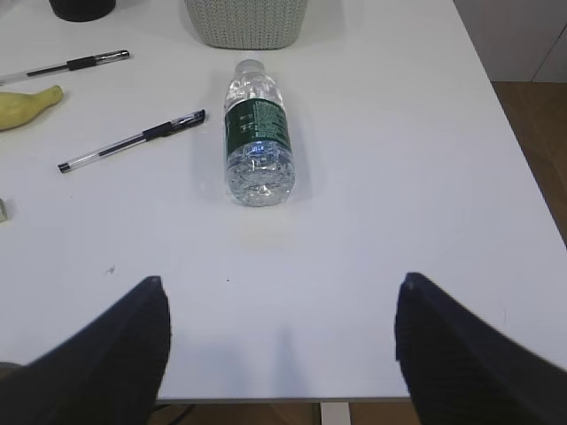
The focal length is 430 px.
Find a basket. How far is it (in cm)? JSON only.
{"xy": [229, 24], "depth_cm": 49.6}
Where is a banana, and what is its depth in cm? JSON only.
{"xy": [20, 108], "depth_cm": 42.8}
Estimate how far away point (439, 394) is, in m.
0.093
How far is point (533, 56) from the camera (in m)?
1.560
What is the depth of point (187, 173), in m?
0.414
